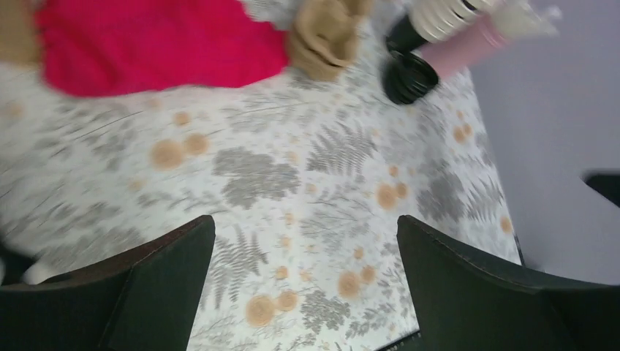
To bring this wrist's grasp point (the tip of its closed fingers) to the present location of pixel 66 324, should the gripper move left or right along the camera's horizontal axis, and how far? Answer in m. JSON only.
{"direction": "left", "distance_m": 0.044}

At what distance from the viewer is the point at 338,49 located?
492mm

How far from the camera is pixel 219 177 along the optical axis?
429 mm

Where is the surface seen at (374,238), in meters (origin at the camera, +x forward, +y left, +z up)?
(0.538, -0.108, -0.101)

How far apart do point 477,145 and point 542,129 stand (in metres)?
0.155

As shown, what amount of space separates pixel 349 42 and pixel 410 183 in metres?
0.284

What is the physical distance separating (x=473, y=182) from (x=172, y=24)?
657 millimetres

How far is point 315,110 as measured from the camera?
532mm

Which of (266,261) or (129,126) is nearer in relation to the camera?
(129,126)

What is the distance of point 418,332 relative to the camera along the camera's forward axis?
1.780ft

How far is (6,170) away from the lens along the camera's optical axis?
321mm

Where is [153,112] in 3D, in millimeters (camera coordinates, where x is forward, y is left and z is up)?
(403, 203, 86)

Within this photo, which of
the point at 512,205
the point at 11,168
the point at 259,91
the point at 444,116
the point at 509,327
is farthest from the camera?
the point at 512,205

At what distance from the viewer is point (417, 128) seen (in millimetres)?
651

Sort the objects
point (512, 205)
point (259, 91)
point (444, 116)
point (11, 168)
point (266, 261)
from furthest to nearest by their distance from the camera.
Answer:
point (512, 205)
point (444, 116)
point (259, 91)
point (266, 261)
point (11, 168)

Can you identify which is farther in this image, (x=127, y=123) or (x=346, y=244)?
(x=346, y=244)

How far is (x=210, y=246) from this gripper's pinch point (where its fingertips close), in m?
0.046

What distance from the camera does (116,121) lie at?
0.380 metres

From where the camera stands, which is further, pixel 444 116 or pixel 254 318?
pixel 444 116

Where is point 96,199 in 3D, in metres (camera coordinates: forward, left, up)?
(0.354, 0.245, -0.024)

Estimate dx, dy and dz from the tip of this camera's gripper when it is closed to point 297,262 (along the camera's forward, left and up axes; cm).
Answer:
(31.0, 1.8, -10.4)

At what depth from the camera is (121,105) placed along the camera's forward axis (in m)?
0.387

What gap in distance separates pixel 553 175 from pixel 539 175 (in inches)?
1.15

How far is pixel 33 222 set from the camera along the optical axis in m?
0.323

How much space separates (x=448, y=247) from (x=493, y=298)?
0.028 m

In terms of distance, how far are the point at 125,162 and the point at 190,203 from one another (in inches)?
3.54

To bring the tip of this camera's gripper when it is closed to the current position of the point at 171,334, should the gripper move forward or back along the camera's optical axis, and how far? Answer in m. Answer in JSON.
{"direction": "back", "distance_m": 0.047}
